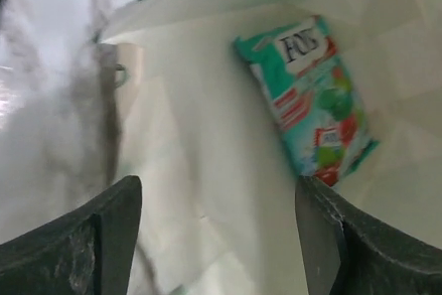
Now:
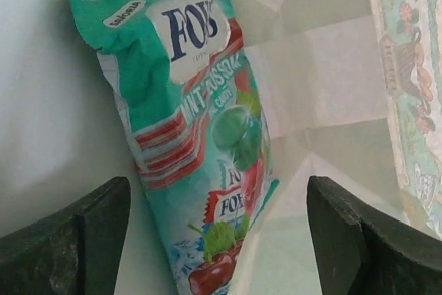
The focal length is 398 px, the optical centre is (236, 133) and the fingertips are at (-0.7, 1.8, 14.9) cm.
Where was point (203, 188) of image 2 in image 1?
[311, 126]
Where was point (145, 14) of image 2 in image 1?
[270, 42]
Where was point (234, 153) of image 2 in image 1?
[332, 111]
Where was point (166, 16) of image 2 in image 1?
[282, 41]
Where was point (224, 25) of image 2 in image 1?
[322, 41]
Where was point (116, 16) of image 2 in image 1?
[257, 45]
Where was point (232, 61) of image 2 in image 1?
[329, 62]
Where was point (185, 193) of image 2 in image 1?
[301, 129]
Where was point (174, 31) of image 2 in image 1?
[287, 48]
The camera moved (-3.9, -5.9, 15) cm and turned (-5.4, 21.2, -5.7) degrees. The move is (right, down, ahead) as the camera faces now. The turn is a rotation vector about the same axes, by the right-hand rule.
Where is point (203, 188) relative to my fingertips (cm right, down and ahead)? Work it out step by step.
In image 1: (311, 126)
Lens distortion: small
Without the rotation = (311, 126) rotated by (5.4, -21.2, 5.7) degrees = (164, 88)
Shift in y = 88 - 188 = -100 px
Pixels from centre = 88 - 133 = -45 px
Depth = (focal length × move down - pixels from centre × move ahead) / shift = (398 × (-5.9) - (-45) × 15) / (-100) = (-2348.2 - (-675)) / (-100) = -1673.2 / (-100) = 16.7 cm
Right of the camera = (x - centre x) × depth / focal length = (203 - 236) × 16.7 / 398 = -1.4 cm
Down from the camera = (y - centre y) × depth / focal length = (188 - 133) × 16.7 / 398 = 2.3 cm
From the fingertips = (right, down, depth) - fingertips = (-1.4, 2.3, 16.7) - (-0.7, 1.8, 14.9) = (-0.7, 0.5, 1.8) cm
If I closed now, would that point be between the fingertips? maybe
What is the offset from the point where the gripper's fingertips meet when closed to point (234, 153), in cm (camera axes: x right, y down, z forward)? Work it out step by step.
In image 1: (332, 111)
Lens distortion: small
Without the rotation = (332, 111) rotated by (5.4, -21.2, 5.7) degrees = (187, 76)
Shift in y = 76 - 153 = -77 px
Pixels from centre = 76 - 133 = -57 px
Depth = (focal length × move down - pixels from centre × move ahead) / shift = (398 × (-5.9) - (-57) × 15) / (-77) = (-2348.2 - (-855)) / (-77) = -1493.2 / (-77) = 19.4 cm
Right of the camera = (x - centre x) × depth / focal length = (234 - 236) × 19.4 / 398 = -0.1 cm
Down from the camera = (y - centre y) × depth / focal length = (153 - 133) × 19.4 / 398 = 1.0 cm
From the fingertips = (right, down, depth) - fingertips = (-0.1, 1.0, 19.4) - (-0.7, 1.8, 14.9) = (0.6, -0.8, 4.5) cm
If I closed now, would that point be between the fingertips? no
